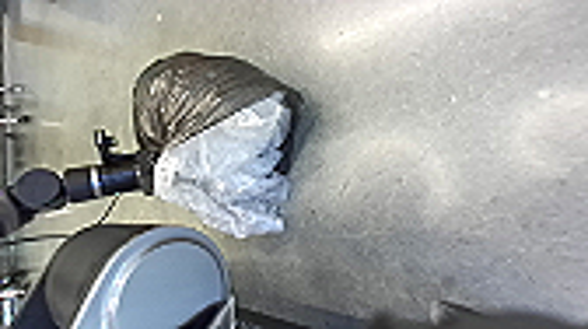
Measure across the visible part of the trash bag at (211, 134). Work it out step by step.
True size ≈ 24.2 cm
Opposite edges: (201, 218), (221, 58)
Size in the image = sqrt((221 - 201)^2 + (218 - 58)^2) = 161 px
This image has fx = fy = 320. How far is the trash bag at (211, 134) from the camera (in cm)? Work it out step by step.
Depth = focal length * true size / size in the image = 320 * 24.2 / 161 = 48.1 cm
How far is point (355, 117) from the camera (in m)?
0.49
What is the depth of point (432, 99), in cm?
41.6
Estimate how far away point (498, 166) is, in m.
0.37
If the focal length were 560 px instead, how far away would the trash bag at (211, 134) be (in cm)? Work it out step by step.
Depth = focal length * true size / size in the image = 560 * 24.2 / 161 = 84.2 cm
